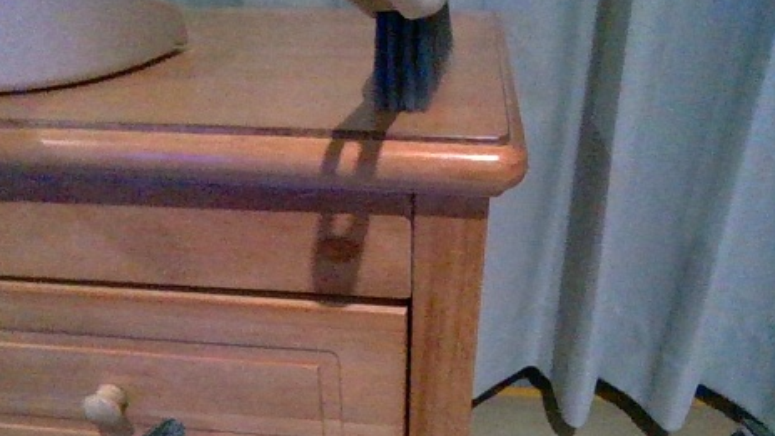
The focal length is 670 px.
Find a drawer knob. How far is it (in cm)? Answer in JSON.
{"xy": [102, 406], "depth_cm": 42.4}
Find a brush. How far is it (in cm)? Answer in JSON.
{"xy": [406, 45], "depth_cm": 34.1}
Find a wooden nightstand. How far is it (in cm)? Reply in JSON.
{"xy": [194, 238], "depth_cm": 35.9}
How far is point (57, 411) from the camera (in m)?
0.451
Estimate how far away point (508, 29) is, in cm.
67.8
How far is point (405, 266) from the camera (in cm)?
36.0
